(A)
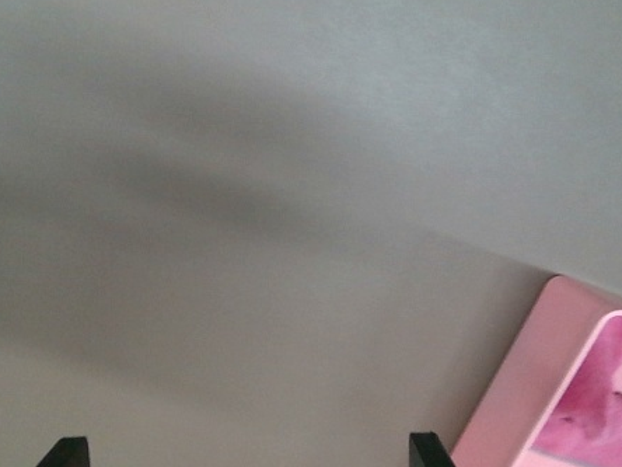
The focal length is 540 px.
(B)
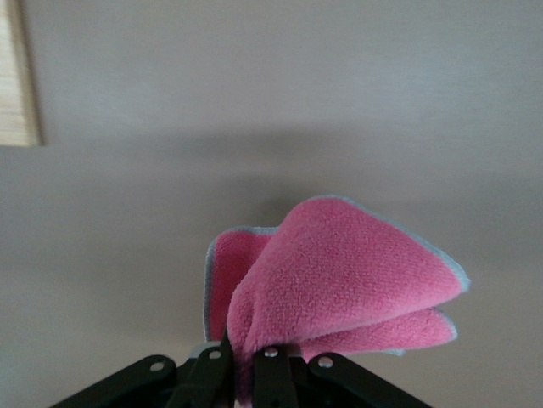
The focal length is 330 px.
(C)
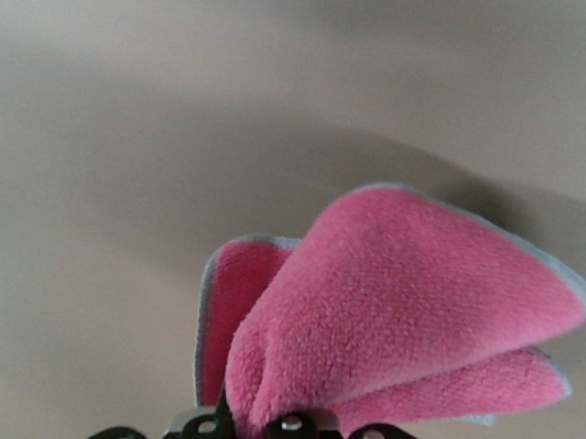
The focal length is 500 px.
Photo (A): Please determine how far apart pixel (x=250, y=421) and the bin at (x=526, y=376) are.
Around 25.3 centimeters.
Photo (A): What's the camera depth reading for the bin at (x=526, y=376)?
44.8 centimeters.
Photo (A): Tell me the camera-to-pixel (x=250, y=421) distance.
The camera is 51.6 centimeters from pixel (x=250, y=421).
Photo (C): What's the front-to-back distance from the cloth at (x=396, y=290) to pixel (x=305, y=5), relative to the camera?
Roughly 7.2 centimeters farther from the camera.
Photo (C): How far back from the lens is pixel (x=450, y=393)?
Pixel (x=450, y=393) sits about 16.8 centimeters away.
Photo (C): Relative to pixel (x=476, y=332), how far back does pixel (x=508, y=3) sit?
Estimated 3.7 centimeters.
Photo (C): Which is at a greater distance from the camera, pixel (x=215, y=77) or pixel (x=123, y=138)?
Probably pixel (x=123, y=138).
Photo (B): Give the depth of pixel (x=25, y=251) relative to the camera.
48.7 centimeters from the camera.
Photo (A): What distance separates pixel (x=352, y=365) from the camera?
It's 50.1 centimeters away.
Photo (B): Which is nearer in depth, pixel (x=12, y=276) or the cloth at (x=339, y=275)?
The cloth at (x=339, y=275), it seems.
